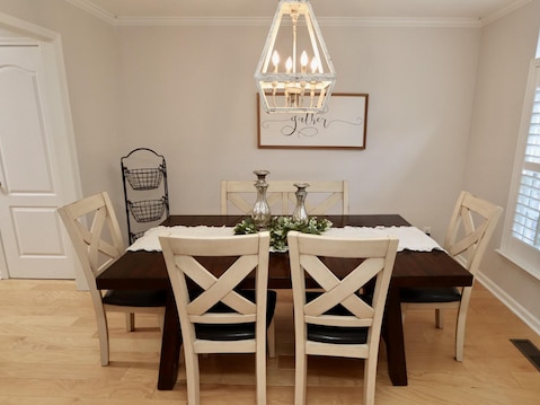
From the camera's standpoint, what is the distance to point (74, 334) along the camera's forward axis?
238 cm

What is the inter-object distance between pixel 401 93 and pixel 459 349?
229cm

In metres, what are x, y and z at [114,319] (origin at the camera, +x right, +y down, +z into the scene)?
(-1.17, 0.89, 2.56)

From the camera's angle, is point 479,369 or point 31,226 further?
point 31,226

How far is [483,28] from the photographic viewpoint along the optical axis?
287 centimetres

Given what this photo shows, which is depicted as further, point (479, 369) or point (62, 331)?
point (62, 331)

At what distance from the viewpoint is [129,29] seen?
10.4 ft

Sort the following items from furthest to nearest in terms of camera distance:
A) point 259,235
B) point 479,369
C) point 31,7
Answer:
1. point 31,7
2. point 479,369
3. point 259,235

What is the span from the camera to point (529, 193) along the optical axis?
2.29 m

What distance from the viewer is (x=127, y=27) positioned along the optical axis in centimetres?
315

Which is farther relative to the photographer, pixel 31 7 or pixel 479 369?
pixel 31 7

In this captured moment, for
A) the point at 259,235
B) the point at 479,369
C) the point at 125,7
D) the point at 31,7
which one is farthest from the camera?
the point at 125,7

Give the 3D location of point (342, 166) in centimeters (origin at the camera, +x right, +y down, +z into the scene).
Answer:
(75, -37, 330)

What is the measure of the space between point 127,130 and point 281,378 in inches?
108

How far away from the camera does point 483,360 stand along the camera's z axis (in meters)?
1.96

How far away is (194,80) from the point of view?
3228 mm

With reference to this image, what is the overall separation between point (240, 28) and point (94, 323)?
2776 millimetres

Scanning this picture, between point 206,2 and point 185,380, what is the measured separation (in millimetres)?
2747

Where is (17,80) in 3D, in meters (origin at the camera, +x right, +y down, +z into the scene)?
(-1.99, -0.97, 2.72)

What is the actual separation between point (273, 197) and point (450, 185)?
1942mm

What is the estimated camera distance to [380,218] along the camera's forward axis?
2455 millimetres

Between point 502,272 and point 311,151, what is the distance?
1993 mm

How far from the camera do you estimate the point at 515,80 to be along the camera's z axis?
2.44 m
